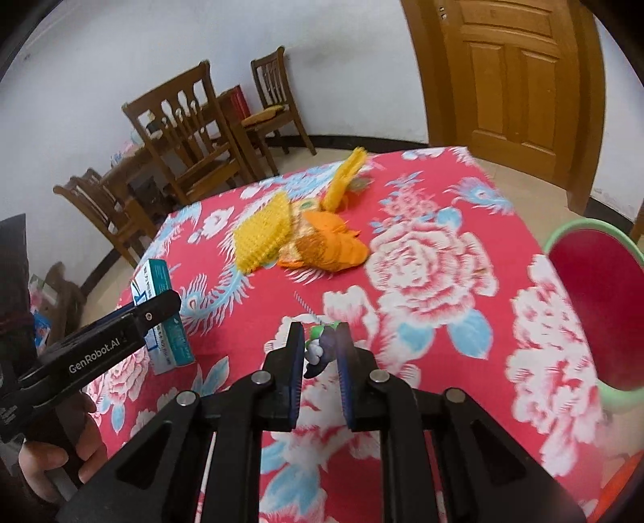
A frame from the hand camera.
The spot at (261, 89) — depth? 157.4 centimetres
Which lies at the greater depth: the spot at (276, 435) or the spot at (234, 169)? the spot at (234, 169)
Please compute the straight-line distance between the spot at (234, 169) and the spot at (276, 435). 120.7 centimetres
